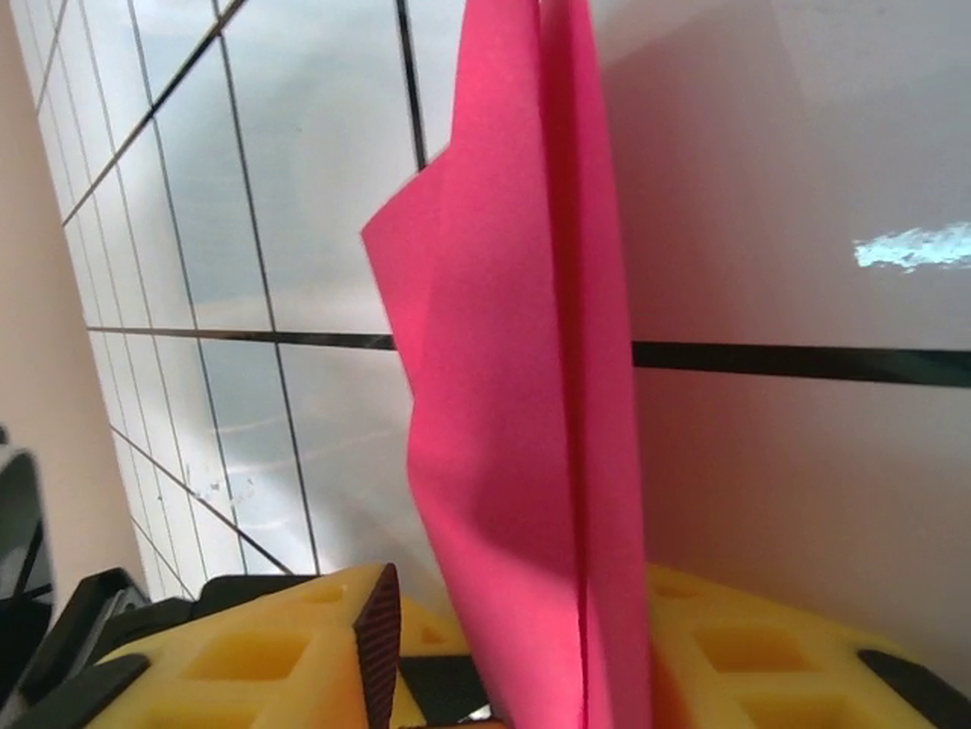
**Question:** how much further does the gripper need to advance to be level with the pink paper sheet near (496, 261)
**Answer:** 2.4 centimetres

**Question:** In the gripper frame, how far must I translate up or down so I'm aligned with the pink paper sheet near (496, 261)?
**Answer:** 4.6 centimetres up

